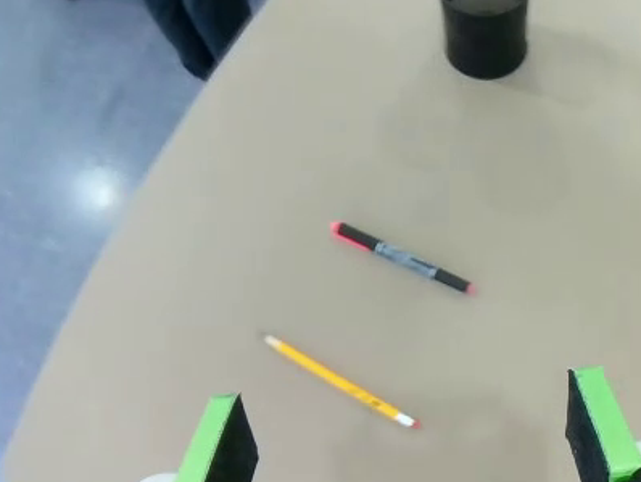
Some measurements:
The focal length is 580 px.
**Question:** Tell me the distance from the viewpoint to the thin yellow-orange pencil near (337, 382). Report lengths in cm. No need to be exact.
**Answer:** 48 cm

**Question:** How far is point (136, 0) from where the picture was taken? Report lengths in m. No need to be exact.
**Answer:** 2.03 m

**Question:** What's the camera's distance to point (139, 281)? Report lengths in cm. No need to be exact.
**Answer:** 57 cm

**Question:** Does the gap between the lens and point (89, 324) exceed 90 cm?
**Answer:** No

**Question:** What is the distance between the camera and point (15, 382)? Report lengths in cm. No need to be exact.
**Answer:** 169 cm

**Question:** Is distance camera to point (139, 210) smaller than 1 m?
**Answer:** Yes

